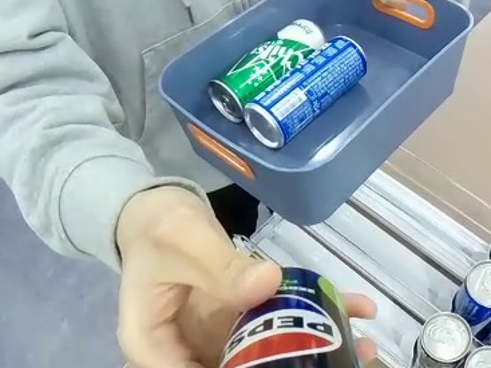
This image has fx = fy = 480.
Does the blue can located at x=305, y=90 stretch wider than 8 centimeters? Format: JSON
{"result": false}
How far do you reckon the blue can located at x=305, y=90 is from the green can located at x=261, y=66 in centimeters? Roughly is fine. Format: JSON
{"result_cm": 6}
